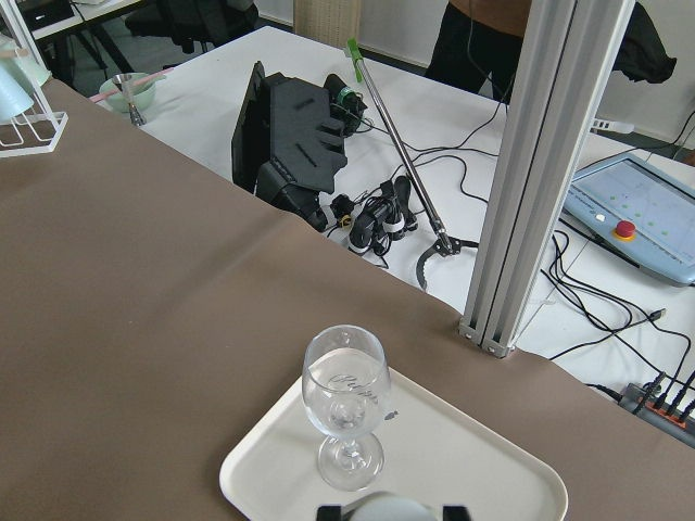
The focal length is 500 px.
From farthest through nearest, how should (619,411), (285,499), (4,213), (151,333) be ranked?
(4,213), (151,333), (619,411), (285,499)

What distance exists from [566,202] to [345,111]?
1.628 feet

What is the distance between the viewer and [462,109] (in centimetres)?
123.9

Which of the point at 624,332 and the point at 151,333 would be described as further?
the point at 624,332

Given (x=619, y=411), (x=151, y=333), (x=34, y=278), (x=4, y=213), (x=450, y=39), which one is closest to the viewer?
(x=619, y=411)

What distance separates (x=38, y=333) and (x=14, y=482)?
20.2cm

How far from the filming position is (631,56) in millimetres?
1749

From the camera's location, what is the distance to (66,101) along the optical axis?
1105 millimetres

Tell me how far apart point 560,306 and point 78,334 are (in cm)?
71.2

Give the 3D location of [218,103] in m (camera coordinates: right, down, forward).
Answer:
(-0.331, -0.396, 1.279)

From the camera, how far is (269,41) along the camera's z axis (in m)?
1.53

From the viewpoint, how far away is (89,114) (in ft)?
3.48

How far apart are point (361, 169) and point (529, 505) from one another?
0.74 metres

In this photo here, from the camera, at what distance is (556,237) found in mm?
916

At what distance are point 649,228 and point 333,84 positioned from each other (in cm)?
69.3

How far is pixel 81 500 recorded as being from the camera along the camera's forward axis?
1.704 feet

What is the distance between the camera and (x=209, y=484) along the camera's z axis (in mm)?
526

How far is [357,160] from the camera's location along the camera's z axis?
110.0cm

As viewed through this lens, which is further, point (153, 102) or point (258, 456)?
point (153, 102)

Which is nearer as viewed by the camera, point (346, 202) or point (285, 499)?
point (285, 499)

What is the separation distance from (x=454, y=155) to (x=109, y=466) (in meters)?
0.87

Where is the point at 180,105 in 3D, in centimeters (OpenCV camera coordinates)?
(-42.7, -39.0, 127.7)

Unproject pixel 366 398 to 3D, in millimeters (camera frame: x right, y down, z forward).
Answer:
(14, 111, 397)
